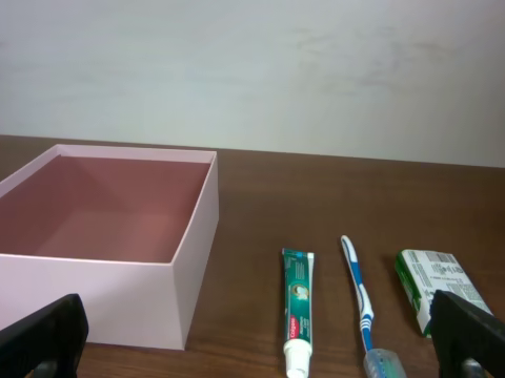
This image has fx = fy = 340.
Aligning the TCP with the toothbrush at (x=349, y=251) requires a shift to the right.
Aligning the TCP with the toothpaste tube at (x=298, y=260) requires a shift to the right.
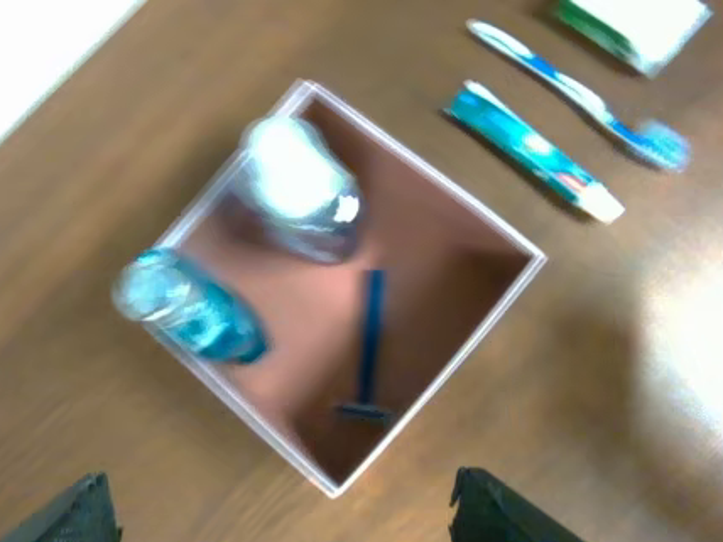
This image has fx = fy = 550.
Aligning the TCP with the bottle at (x=166, y=294) requires a shift to the left.
Aligning the TCP with the toothpaste tube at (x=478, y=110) requires a shift to the right.
